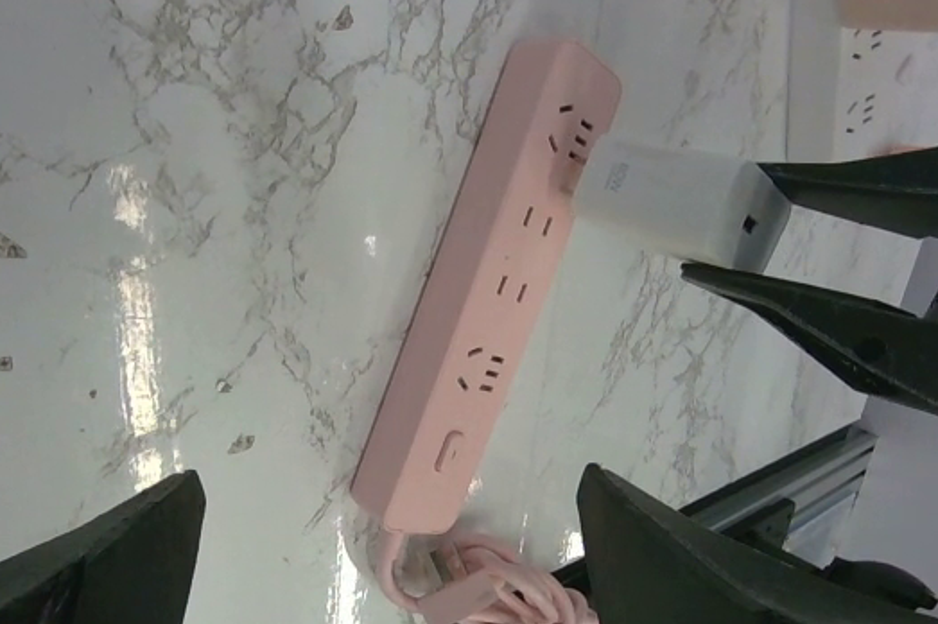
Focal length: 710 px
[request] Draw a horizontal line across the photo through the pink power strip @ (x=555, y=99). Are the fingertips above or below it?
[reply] Below
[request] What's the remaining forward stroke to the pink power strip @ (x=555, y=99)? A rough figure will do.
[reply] 17 cm
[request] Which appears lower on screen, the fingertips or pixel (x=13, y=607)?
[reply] Pixel (x=13, y=607)
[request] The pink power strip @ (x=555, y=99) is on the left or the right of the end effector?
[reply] Right
